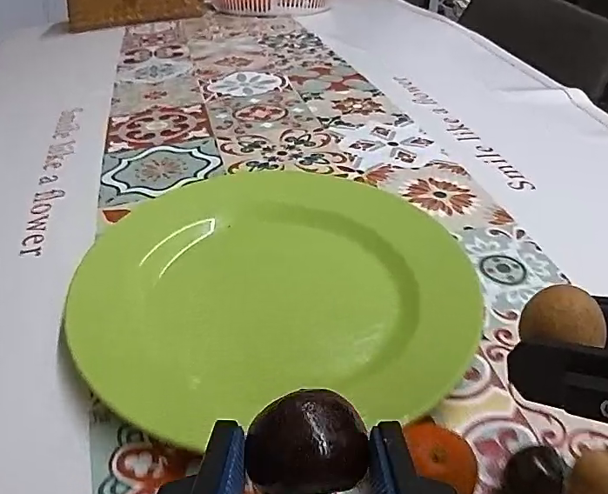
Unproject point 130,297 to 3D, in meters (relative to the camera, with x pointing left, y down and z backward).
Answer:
(0.093, 0.026, -0.275)

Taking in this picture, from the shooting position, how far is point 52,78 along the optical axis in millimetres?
642

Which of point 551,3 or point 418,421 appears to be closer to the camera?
point 418,421

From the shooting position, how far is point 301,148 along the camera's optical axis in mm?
449

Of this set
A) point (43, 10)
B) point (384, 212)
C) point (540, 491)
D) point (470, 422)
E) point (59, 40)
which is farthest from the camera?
point (43, 10)

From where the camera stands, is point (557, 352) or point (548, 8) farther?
point (548, 8)

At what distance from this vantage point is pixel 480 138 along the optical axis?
48.6 cm

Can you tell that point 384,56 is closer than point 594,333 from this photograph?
No

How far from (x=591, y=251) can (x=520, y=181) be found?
99 millimetres

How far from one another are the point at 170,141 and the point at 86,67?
1.057 ft

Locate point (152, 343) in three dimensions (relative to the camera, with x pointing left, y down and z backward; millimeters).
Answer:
(75, 47, -254)

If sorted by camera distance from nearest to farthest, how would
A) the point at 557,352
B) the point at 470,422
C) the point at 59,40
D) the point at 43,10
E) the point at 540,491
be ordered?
the point at 557,352, the point at 540,491, the point at 470,422, the point at 59,40, the point at 43,10

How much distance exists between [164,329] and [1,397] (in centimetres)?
9.4

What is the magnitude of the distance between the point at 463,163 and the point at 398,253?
170 mm

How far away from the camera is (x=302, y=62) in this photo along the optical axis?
65.9 centimetres

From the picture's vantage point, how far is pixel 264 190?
13.93 inches

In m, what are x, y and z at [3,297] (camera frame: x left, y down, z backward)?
(0.185, 0.027, -0.292)

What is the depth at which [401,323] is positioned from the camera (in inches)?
10.63

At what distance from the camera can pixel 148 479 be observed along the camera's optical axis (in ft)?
0.662

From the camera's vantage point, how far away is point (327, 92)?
0.565m

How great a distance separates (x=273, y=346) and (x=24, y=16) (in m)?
1.869

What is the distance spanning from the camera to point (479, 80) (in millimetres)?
638

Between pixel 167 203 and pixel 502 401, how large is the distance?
9.13 inches
